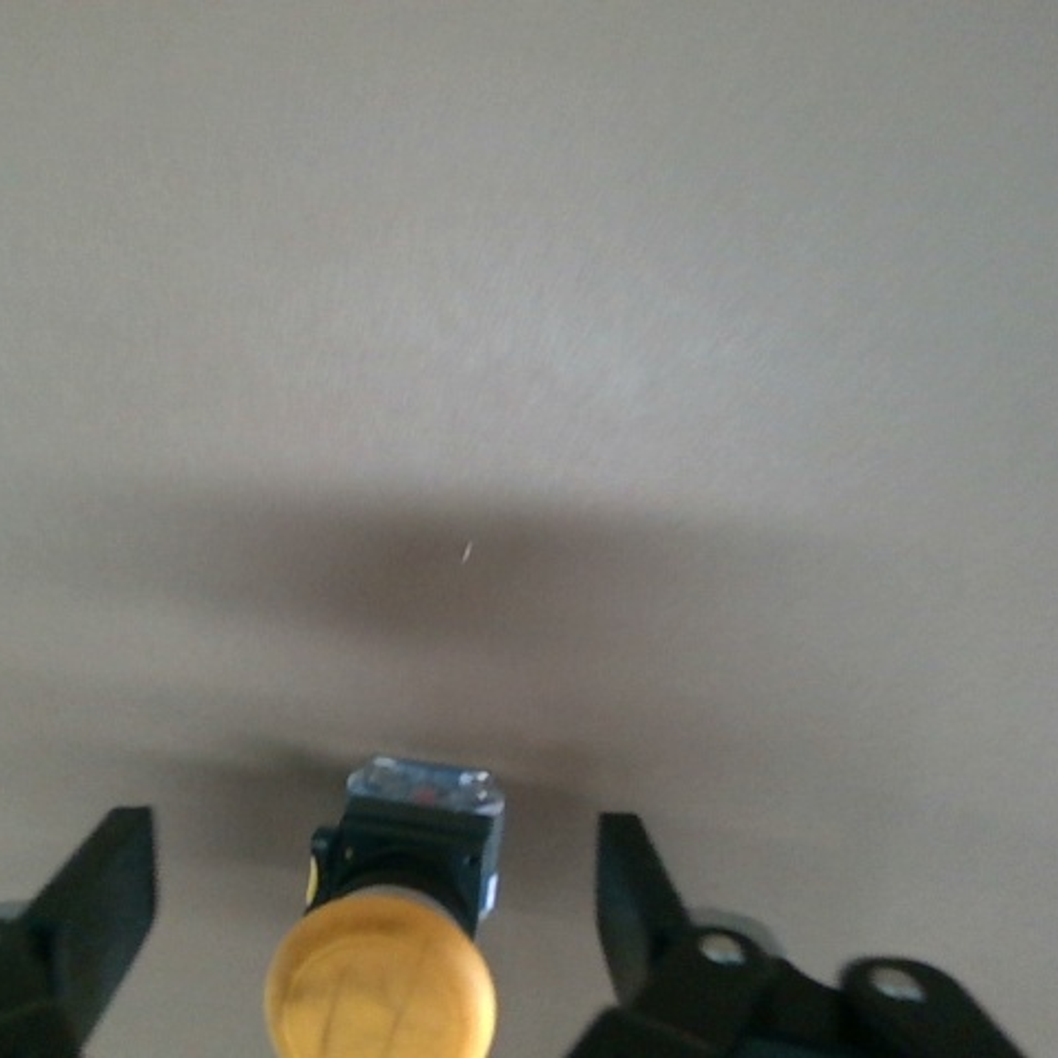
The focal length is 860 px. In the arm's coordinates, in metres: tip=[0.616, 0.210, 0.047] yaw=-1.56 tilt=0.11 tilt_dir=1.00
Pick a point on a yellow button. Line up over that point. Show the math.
Yellow button: at (378, 975)
Spot straight below the gripper: (383, 842)
Offset right in the picture ≈ 0.004 m
Offset up in the picture ≈ -0.009 m
Picture right, in the arm's axes = (cos(yaw), sin(yaw)) = (cos(-1.56), sin(-1.56)) = (0.011, -1.000)
Picture up, in the arm's axes = (-sin(yaw), cos(yaw)) = (1.000, 0.011)
Move = offset right * picture right + offset up * picture up = 0.004 * (0.011, -1.000) + (-0.009) * (1.000, 0.011) = (-0.009, -0.004) m
Goal = tip + move = (0.616, 0.210) + (-0.009, -0.004) = (0.607, 0.206) m
Distance to move = sqrt((-0.009)^2 + (-0.004)^2) = 0.010 m
Lined up already (within 0.02 m)? 0.010 < 0.02, so yes
